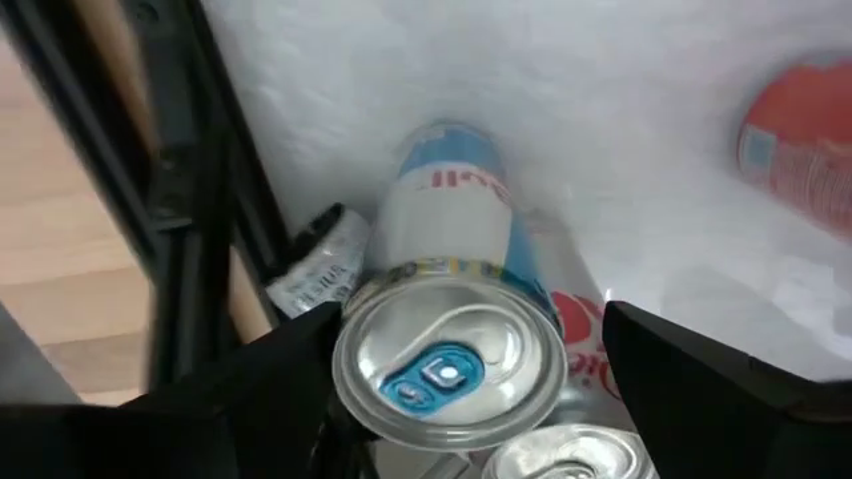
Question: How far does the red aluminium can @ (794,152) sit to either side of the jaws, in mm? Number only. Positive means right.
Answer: 129

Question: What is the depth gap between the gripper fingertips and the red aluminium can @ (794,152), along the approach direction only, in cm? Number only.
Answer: 6.9

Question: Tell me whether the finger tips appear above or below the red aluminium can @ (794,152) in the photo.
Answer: below

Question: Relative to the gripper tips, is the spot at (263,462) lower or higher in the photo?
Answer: lower

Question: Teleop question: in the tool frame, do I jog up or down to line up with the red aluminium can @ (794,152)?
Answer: up

